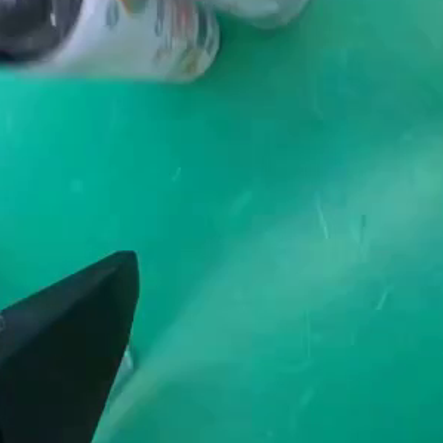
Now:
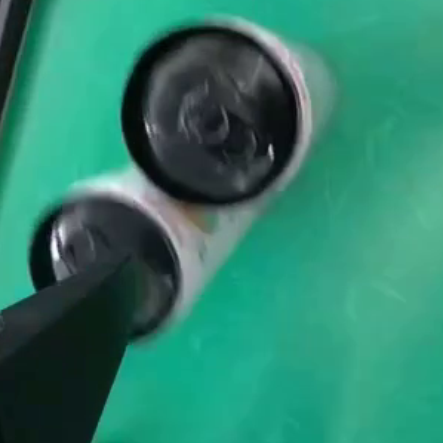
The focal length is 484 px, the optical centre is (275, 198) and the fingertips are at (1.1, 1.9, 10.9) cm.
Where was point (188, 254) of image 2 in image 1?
out of view
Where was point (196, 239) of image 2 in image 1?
out of view
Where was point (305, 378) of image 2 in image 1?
[171, 263]
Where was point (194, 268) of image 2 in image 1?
[96, 23]
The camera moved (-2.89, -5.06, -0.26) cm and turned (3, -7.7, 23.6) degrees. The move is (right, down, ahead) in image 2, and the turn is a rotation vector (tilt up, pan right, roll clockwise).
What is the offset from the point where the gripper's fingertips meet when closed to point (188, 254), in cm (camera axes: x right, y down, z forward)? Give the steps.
Match in image 1: out of view, so can't triangulate
Estimated depth ≈ 16.7 cm
Right of the camera = (x - centre x) * depth / focal length = (188 - 275) * 16.7 / 484 = -3.0 cm
Down from the camera = (y - centre y) * depth / focal length = (254 - 198) * 16.7 / 484 = 1.9 cm
Offset = (right, down, depth) - fingertips = (-3.0, 1.9, 16.7) - (1.1, 1.9, 10.9) = (-4.1, 0.0, 5.8) cm
Between the fingers? no
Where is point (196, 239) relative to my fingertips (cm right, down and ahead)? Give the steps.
Match in image 1: out of view, so can't triangulate
Estimated depth ≈ 17.2 cm
Right of the camera = (x - centre x) * depth / focal length = (196 - 275) * 17.2 / 484 = -2.8 cm
Down from the camera = (y - centre y) * depth / focal length = (239 - 198) * 17.2 / 484 = 1.5 cm
Offset = (right, down, depth) - fingertips = (-2.8, 1.5, 17.2) - (1.1, 1.9, 10.9) = (-3.9, -0.4, 6.3) cm
Between the fingers? no
